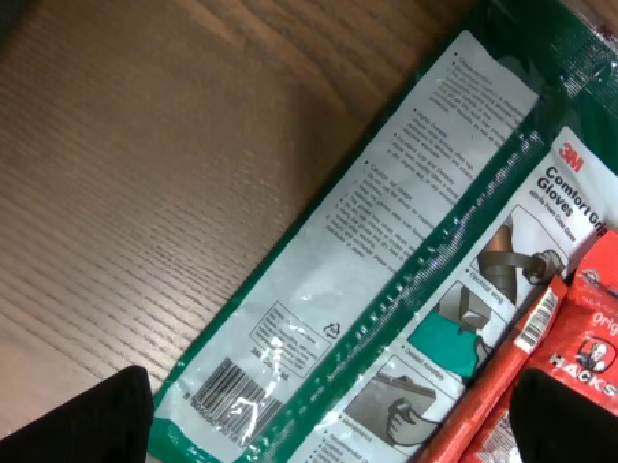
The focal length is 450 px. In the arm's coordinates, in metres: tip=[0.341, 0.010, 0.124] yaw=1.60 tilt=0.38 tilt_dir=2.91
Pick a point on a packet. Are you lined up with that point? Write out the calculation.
Packet: at (531, 146)
Where the gripper would land: (300, 284)
Error right in the picture ~ 0.111 m
Error up in the picture ~ 0.068 m
Picture right, in the arm's axes = (cos(yaw), sin(yaw)) = (cos(1.60), sin(1.60)) = (-0.029, 1.000)
Picture up, in the arm's axes = (-sin(yaw), cos(yaw)) = (-1.000, -0.029)
Move = error right * picture right + error up * picture up = 0.111 * (-0.029, 1.000) + 0.068 * (-1.000, -0.029) = (-0.071, 0.109) m
Goal = tip + move = (0.341, 0.010) + (-0.071, 0.109) = (0.270, 0.119) m
Distance to move = sqrt((-0.071)**2 + 0.109**2) = 0.130 m
Lined up (within 0.02 m)? 0.130 >= 0.02, so no
